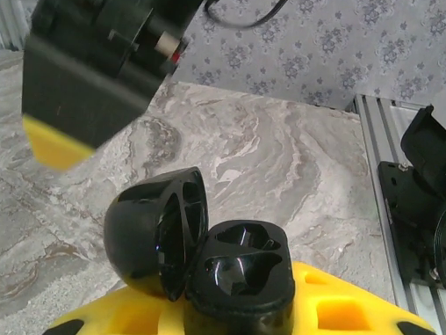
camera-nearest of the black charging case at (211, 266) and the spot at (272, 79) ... the black charging case at (211, 266)
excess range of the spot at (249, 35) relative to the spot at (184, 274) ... 58.0 cm
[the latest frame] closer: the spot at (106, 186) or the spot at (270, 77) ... the spot at (106, 186)
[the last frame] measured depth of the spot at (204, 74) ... 72.4 cm
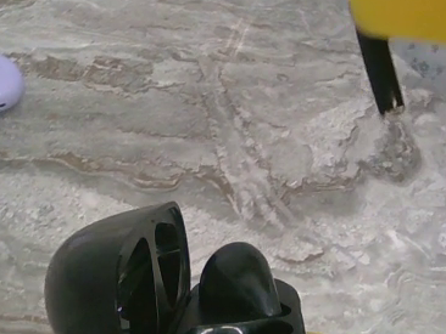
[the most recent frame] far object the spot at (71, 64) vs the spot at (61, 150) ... the spot at (71, 64)
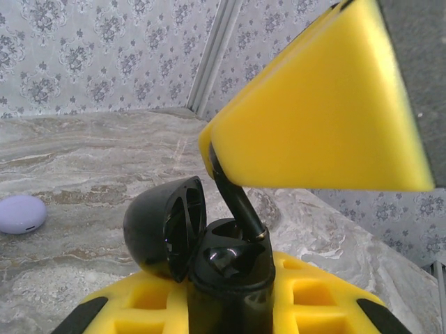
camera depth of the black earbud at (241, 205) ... 7.6 cm
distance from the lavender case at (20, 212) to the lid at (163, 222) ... 31.6 cm
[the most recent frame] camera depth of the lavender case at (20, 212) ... 29.2 cm
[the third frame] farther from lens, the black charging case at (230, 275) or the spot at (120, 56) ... the spot at (120, 56)
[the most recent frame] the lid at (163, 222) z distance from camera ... 5.7 cm
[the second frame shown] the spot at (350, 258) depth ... 34.5 cm
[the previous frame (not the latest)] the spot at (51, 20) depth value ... 40.4 cm
